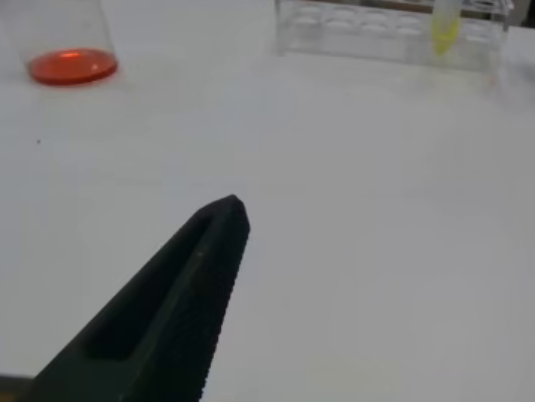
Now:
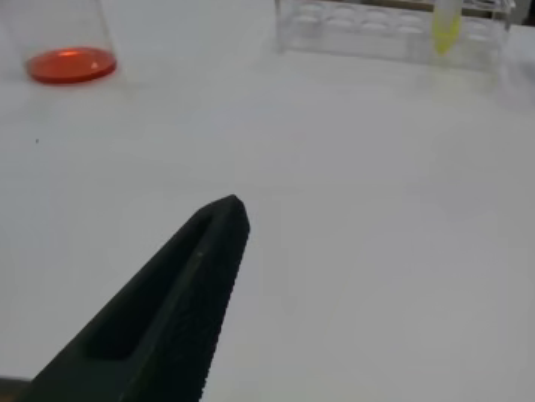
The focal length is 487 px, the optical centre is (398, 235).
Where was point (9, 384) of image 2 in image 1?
[10, 383]
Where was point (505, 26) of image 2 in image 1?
[504, 27]
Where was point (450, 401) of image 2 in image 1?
[449, 398]
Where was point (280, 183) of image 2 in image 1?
[280, 183]
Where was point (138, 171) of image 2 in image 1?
[139, 171]
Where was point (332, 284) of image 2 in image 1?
[332, 283]
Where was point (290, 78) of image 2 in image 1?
[290, 79]
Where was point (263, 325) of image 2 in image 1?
[264, 323]
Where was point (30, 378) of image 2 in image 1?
[31, 377]
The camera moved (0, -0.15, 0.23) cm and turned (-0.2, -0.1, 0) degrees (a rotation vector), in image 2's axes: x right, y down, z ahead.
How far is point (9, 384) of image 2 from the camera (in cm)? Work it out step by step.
Same point in image 1: (10, 383)
Lens distortion: too large to triangulate
Estimated depth ~ 23.0 cm
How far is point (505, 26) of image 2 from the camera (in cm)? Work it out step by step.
Same point in image 1: (504, 27)
Lens distortion: small
Without the rotation = (504, 27) rotated by (0.2, 0.1, 0) degrees = (505, 25)
Shift in y = 25 - 26 = -1 px, too small to triangulate
Estimated depth ~ 49.6 cm
